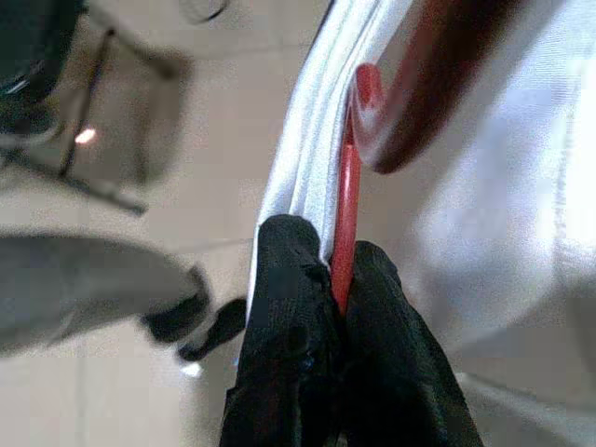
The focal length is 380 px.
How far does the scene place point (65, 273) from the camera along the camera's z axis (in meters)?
0.322

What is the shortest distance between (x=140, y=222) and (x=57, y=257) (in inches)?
21.72

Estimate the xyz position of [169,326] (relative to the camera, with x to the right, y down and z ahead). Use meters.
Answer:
(-0.165, 0.135, 0.467)

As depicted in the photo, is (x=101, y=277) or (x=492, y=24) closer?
(x=492, y=24)

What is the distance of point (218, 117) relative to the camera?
92.4 cm

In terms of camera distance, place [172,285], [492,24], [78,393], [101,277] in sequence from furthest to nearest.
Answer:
[78,393] > [172,285] > [101,277] > [492,24]

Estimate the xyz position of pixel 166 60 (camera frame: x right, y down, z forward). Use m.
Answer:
(-0.355, -0.418, 0.983)

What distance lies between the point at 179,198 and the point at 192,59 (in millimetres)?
391

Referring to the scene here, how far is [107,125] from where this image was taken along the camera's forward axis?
0.933 metres

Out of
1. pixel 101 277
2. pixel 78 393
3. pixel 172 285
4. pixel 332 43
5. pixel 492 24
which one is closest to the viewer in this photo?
pixel 492 24

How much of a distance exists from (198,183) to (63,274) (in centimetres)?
57.2

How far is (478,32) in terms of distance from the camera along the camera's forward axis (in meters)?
0.057

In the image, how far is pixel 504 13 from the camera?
8.6 cm

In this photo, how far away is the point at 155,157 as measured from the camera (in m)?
0.902

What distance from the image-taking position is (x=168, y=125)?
0.928 meters

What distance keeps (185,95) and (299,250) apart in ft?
3.162

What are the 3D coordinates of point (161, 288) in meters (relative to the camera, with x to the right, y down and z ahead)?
(-0.163, 0.081, 0.436)

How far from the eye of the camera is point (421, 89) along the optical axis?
67 mm

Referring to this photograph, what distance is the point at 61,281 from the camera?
1.035 feet

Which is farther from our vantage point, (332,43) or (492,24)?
(332,43)

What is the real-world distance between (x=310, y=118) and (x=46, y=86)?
0.686 m

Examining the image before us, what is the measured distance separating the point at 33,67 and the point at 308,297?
0.701m

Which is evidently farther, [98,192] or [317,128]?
[98,192]
